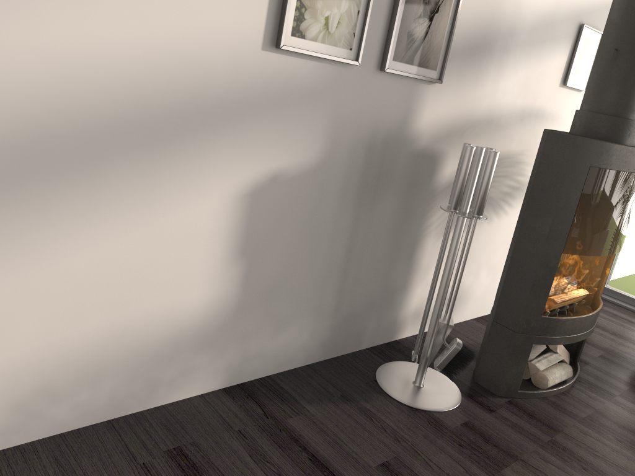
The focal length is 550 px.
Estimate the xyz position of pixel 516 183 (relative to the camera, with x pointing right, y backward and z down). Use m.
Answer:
(1.18, -3.27, -0.20)

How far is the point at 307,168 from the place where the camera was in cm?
216

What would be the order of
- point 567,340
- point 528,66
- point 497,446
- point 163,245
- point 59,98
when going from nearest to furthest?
point 59,98
point 163,245
point 497,446
point 567,340
point 528,66

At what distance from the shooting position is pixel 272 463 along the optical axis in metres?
1.87

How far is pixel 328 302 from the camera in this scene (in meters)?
2.50

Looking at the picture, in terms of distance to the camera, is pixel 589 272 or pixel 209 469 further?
pixel 589 272

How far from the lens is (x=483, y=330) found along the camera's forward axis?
3.30 m

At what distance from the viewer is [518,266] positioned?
97.8 inches

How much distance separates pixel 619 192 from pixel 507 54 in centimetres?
89

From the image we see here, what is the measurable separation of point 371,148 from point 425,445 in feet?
3.99

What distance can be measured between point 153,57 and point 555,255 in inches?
72.3

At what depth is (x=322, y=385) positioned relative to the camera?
7.86ft

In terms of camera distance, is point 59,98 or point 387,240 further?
point 387,240

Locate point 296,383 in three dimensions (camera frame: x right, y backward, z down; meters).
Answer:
(-0.09, -2.37, 0.72)

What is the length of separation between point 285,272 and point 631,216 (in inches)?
65.8

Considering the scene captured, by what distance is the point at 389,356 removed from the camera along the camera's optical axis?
2.76 metres

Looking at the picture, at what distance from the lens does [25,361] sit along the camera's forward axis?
167 cm

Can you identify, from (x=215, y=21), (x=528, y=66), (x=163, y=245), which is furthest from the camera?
(x=528, y=66)

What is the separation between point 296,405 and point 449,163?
4.54ft

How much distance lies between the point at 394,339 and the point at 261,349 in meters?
0.91

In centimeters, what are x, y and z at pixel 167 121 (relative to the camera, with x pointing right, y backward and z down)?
(-47, -172, -30)

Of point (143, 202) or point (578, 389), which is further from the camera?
point (578, 389)

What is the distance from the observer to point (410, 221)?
2707mm
